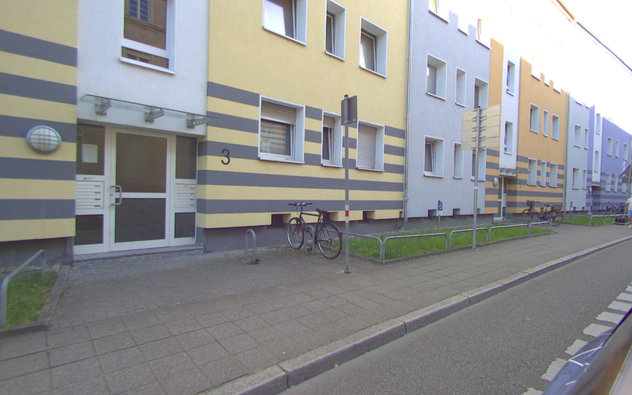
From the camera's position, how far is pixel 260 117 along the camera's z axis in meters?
7.24

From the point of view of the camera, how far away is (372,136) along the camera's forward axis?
10.3m

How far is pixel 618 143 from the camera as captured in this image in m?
27.1

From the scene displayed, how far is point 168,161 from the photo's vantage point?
6.42 metres

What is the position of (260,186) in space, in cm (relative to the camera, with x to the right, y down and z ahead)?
(-122, -23, 733)

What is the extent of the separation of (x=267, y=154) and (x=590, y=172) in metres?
25.7

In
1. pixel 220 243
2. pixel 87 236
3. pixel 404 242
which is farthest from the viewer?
pixel 404 242

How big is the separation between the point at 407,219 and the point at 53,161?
362 inches

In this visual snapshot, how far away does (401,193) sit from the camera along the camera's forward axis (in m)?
10.9

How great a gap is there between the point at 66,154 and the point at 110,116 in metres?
0.88

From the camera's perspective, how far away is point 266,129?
26.1 feet

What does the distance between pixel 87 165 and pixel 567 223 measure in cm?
1955

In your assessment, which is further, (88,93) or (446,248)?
(446,248)

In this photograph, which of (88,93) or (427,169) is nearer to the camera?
(88,93)

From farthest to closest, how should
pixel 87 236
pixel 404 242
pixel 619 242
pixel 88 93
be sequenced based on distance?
pixel 619 242, pixel 404 242, pixel 87 236, pixel 88 93

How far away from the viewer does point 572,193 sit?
21745mm

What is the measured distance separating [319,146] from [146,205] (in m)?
4.16

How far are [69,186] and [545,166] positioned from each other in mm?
22152

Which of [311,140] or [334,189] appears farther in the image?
[334,189]

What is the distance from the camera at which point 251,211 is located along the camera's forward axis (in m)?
7.15

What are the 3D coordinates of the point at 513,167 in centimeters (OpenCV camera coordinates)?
(958, -139, 1632)

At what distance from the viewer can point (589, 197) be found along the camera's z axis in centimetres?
2367

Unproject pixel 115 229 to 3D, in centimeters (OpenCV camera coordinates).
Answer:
(-354, 55, 584)
